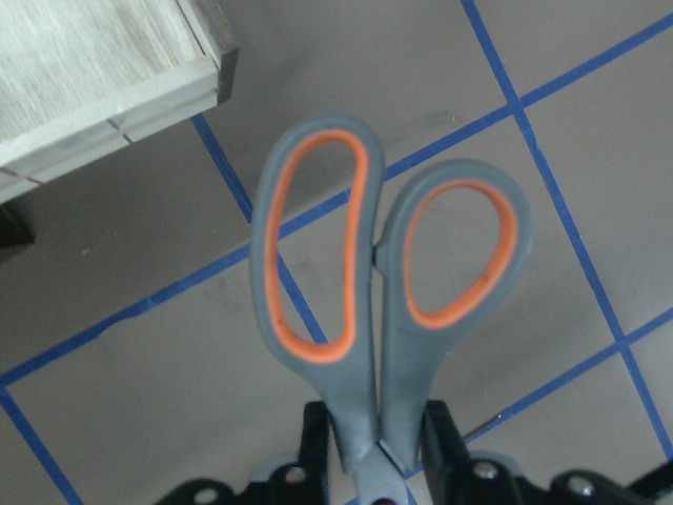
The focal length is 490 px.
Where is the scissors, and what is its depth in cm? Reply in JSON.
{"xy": [376, 433], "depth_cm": 14.7}
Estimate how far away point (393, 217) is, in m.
0.14
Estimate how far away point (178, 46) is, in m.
0.28
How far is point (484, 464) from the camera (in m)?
0.12
